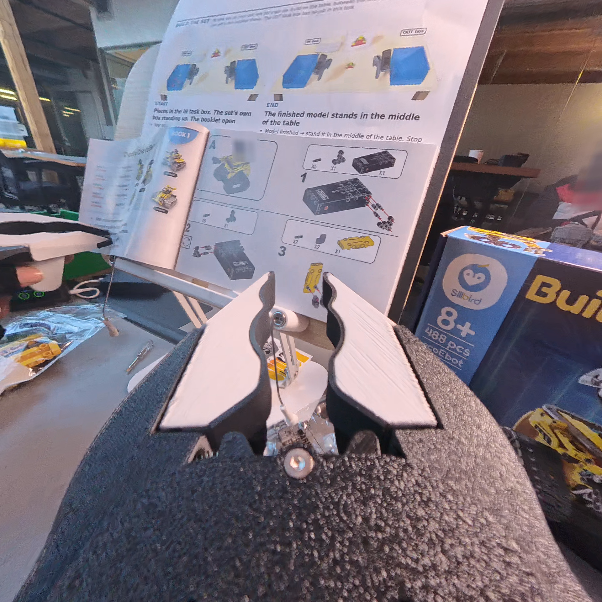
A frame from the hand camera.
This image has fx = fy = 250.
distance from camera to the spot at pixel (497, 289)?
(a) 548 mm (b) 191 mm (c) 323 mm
(b)
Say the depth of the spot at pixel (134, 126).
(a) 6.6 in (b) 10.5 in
(b)
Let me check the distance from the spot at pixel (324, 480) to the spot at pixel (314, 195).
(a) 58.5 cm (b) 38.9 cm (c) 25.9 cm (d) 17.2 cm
(d)
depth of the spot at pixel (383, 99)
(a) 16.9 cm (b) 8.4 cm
(a)
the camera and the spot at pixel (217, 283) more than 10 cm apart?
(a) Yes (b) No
(a)
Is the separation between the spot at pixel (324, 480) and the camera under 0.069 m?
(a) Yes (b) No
(a)
